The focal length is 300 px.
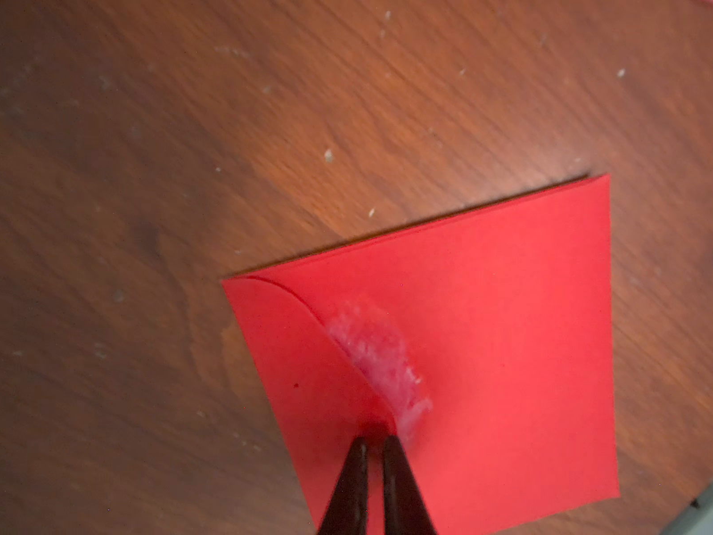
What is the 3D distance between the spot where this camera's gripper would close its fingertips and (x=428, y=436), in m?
0.017

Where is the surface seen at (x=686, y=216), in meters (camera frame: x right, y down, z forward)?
(0.102, -0.015, 0.085)

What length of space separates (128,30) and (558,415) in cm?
15.9

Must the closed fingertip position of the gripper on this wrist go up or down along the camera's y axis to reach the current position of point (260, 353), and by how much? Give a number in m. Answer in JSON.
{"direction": "up", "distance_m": 0.029}

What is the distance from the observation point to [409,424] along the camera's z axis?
0.094 metres

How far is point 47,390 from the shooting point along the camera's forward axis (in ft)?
0.316

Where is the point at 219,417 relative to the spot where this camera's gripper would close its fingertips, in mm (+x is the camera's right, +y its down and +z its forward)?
(-50, -8, 4)

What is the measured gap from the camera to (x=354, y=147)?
0.082 m

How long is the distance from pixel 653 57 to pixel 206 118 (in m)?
0.120

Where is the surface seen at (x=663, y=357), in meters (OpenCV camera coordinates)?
(0.106, 0.029, 0.095)

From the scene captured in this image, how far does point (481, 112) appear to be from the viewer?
8.0cm

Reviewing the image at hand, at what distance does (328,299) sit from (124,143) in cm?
6.4

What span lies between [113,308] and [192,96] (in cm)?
6.0

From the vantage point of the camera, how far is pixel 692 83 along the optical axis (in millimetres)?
78

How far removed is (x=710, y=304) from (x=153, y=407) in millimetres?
183

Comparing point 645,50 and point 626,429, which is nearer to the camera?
point 645,50

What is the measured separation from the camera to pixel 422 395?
3.64 inches

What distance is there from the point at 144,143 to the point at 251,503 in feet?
0.360

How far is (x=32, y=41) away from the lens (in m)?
0.078

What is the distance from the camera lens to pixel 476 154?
8.2 centimetres

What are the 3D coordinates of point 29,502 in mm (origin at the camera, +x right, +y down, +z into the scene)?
(-107, 72, 105)

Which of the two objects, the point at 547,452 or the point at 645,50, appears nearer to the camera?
the point at 645,50

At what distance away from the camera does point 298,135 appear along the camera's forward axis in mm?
81

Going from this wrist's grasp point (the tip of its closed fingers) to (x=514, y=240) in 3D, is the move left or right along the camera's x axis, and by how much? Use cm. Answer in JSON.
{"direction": "right", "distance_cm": 3.9}
